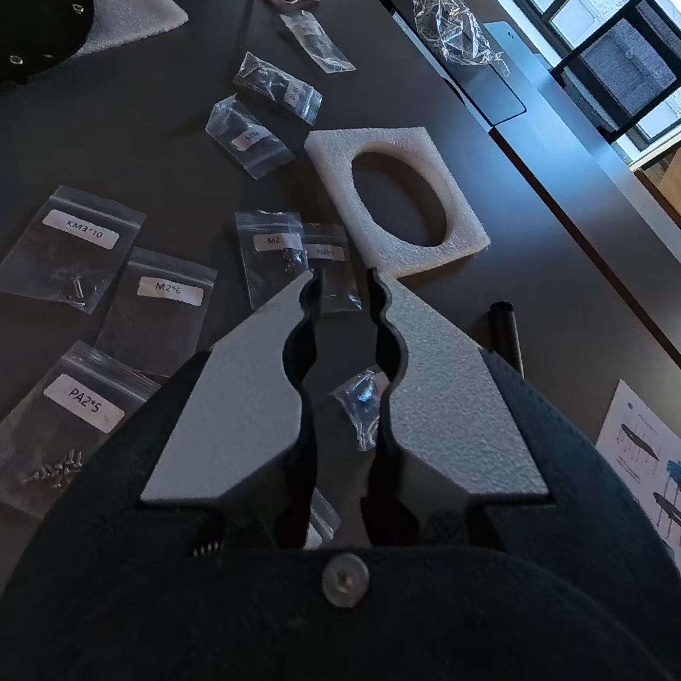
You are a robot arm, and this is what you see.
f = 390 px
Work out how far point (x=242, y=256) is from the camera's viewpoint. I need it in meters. About 0.223m.
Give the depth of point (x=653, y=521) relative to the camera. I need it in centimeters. About 29.0cm.
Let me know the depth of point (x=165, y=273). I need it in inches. About 7.9in.
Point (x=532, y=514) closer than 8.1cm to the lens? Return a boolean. True
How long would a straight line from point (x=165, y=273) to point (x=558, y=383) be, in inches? About 11.3in.
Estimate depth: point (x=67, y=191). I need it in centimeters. About 19.3cm.
